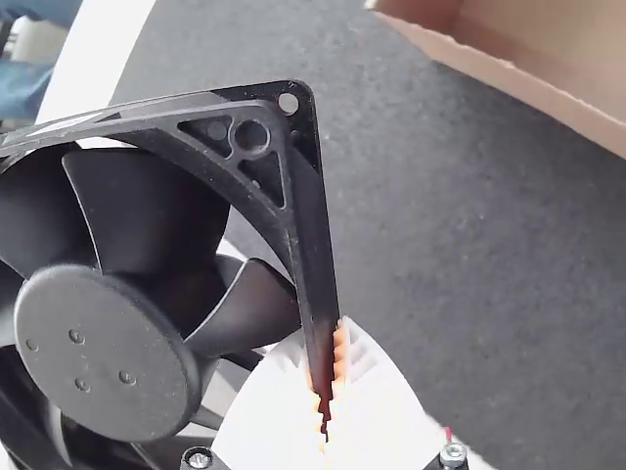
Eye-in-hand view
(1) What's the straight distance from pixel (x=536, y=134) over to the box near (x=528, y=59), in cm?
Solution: 5.4 cm.
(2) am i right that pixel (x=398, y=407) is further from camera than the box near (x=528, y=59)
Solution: No.
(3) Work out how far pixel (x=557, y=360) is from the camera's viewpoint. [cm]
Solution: 29.9 cm.
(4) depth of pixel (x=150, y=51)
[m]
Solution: 0.553 m.
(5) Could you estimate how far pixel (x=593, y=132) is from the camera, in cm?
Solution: 26.8 cm.
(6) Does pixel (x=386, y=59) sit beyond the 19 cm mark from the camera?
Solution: Yes.
